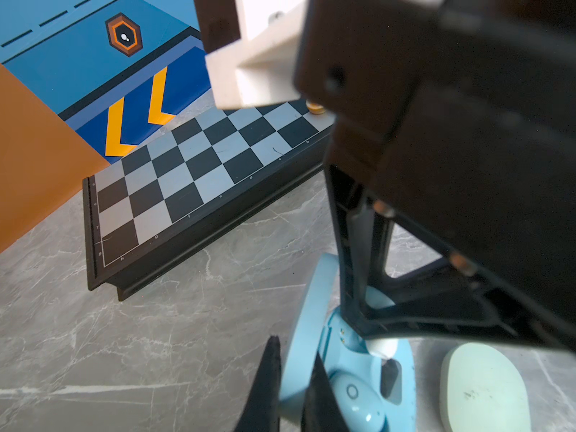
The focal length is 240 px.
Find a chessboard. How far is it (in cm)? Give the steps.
Position in the image: (175, 194)
Opposite edges: (86, 250), (306, 107)
Span in pixels = √((306 - 86)² + (250 - 107)²) = 262 px
Physical span ≈ 27.7 cm
Distance = focal length · physical span / span in pixels = 240 · 27.7 / 262 = 25.4 cm
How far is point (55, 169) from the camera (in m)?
0.351
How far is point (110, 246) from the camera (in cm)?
24.3
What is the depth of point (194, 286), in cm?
24.4
